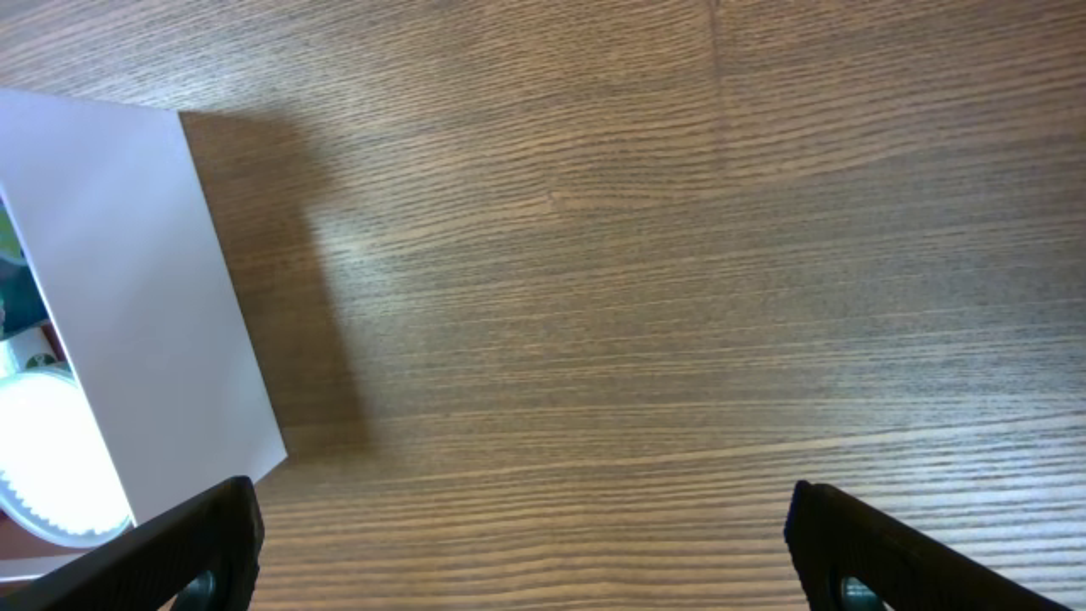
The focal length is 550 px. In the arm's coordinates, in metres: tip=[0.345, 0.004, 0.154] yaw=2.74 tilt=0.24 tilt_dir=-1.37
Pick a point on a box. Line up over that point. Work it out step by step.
Box: at (99, 184)
Where the gripper would land: (589, 299)
Error right in the image ≈ -0.196 m
Error up in the image ≈ 0.053 m
Image right, in the arm's axes = (cos(yaw), sin(yaw)) = (cos(2.74), sin(2.74)) = (-0.920, 0.391)
Image up, in the arm's axes = (-sin(yaw), cos(yaw)) = (-0.391, -0.920)
Move = error right × image right + error up × image up = -0.196 × (-0.920, 0.391) + 0.053 × (-0.391, -0.920) = (0.160, -0.125) m
New position = tip + move = (0.345, 0.004) + (0.160, -0.125) = (0.505, -0.121) m
Distance to move = √(0.160² + (-0.125)²) = 0.203 m
Lined up before moving (within 0.02 m)? 0.203 ≥ 0.02, so no
